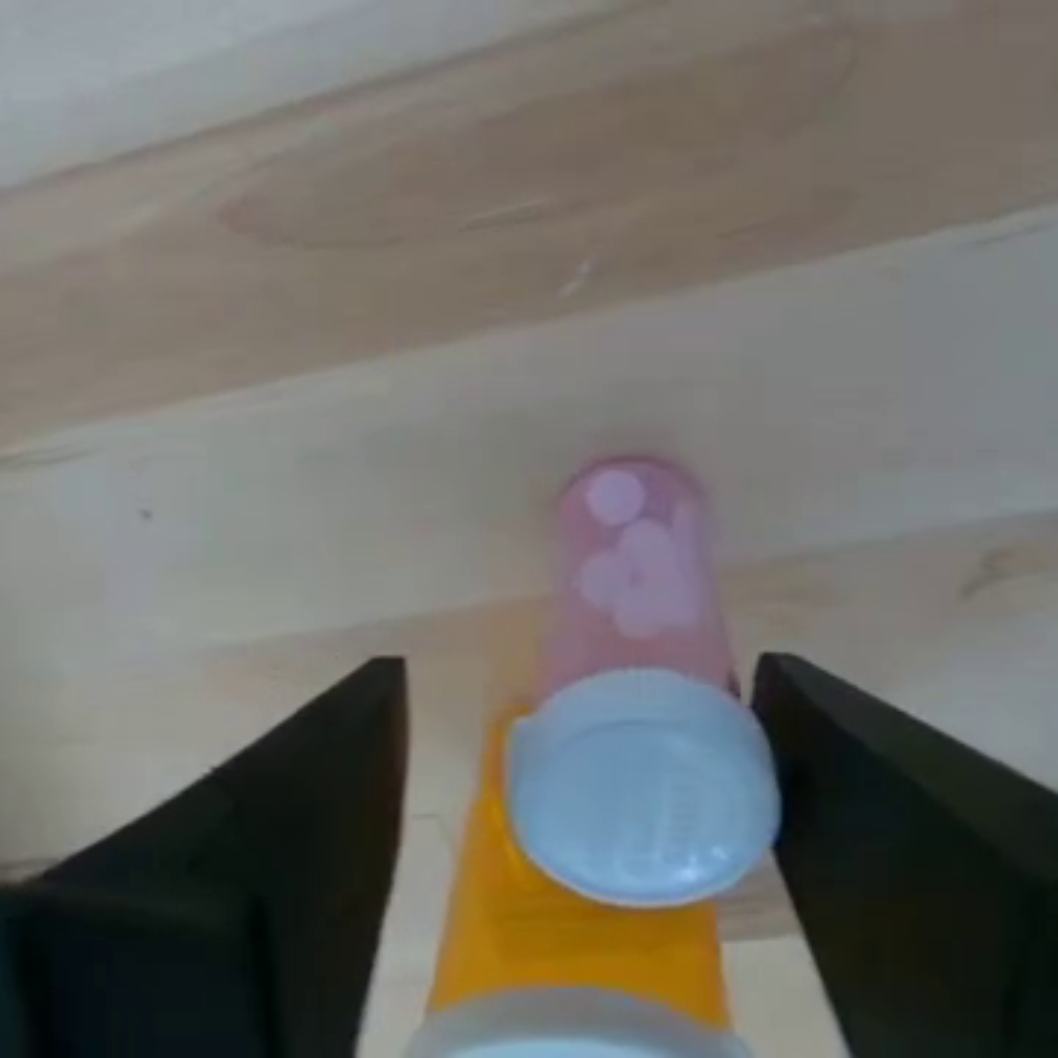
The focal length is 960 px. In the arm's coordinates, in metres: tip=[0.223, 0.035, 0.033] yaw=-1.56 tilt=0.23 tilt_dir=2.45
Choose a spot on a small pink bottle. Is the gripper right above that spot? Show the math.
Small pink bottle: pixel (636, 583)
Going straight down, the gripper lands at: (580, 694)
Gap right in the image ≈ 0.005 m
Gap up in the image ≈ 0.007 m
Image right, in the arm's axes = (cos(yaw), sin(yaw)) = (cos(-1.56), sin(-1.56)) = (0.011, -1.000)
Image up, in the arm's axes = (-sin(yaw), cos(yaw)) = (1.000, 0.011)
Move = gap right × image right + gap up × image up = 0.005 × (0.011, -1.000) + 0.007 × (1.000, 0.011) = (0.007, -0.005) m
Goal = tip + move = (0.223, 0.035) + (0.007, -0.005) = (0.230, 0.030) m
Distance to move = √(0.007² + (-0.005)²) = 0.009 m
Lined up (within 0.02 m)? 0.009 < 0.02, so yes
